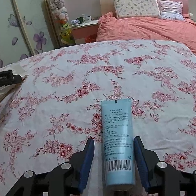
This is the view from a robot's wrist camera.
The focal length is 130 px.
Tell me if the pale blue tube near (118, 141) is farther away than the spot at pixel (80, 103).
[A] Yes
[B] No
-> B
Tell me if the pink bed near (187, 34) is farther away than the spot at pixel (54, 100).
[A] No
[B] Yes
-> B
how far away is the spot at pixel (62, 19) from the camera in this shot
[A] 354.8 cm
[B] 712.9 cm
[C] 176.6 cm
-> C
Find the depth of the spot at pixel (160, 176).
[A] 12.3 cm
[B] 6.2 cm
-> B
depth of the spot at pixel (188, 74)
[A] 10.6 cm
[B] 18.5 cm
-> B
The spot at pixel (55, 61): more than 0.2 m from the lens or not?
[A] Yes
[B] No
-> A
